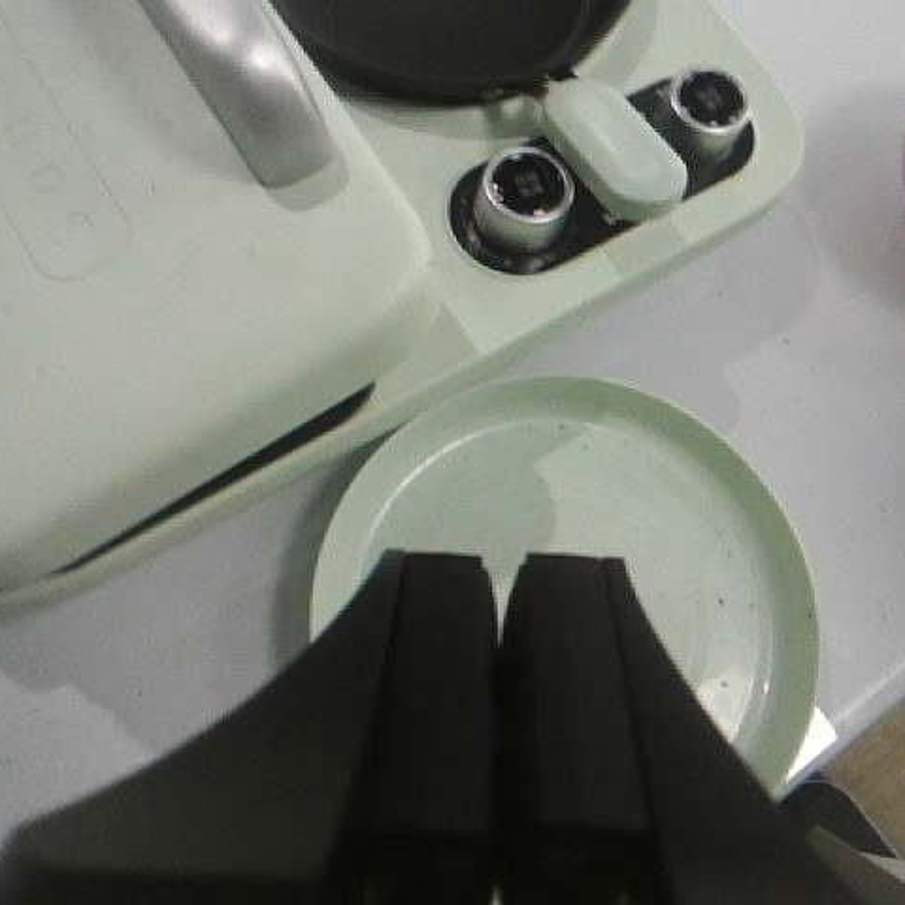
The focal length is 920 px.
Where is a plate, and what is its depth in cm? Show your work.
Location: (589, 466)
Opposite edges: (361, 471), (817, 629)
Span in pixels = √((817 − 361)² + (629 − 471)²) = 483 px
True span ≈ 17.8 cm
Distance from the camera = focal length × true span / span in pixels = 920 × 17.8 / 483 = 33.9 cm
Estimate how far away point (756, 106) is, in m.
0.38
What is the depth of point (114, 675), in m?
0.32
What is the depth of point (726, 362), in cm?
40.0
